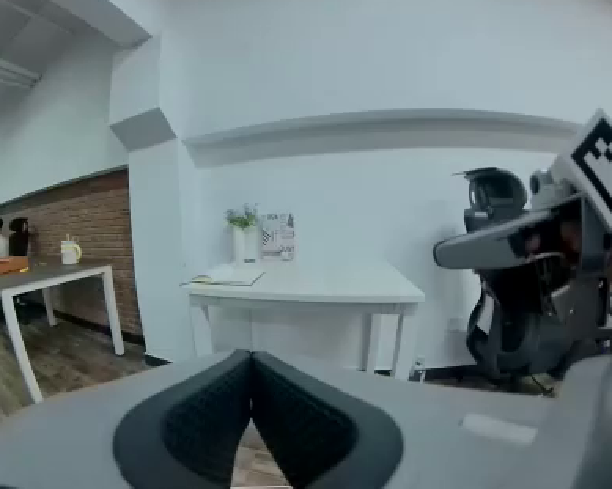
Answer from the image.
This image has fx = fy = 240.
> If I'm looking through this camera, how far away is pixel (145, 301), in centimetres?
129.2
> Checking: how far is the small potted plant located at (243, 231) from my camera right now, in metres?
1.262
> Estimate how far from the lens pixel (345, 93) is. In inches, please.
42.1
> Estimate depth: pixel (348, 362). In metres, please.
1.392
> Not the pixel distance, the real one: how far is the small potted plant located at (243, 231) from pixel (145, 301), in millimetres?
821
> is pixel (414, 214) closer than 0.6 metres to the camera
no
